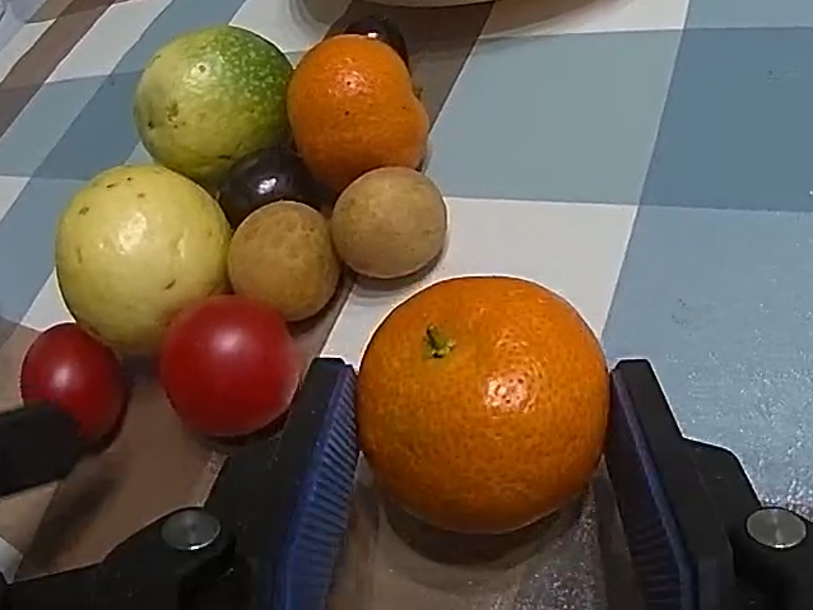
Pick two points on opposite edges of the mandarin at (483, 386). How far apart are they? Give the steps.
Actual span ≈ 4.0 cm
Edges: (483, 276), (483, 534)
Apparent span = 534 - 276 = 258 px
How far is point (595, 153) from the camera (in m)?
0.196
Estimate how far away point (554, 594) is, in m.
0.127
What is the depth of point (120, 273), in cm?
17.1
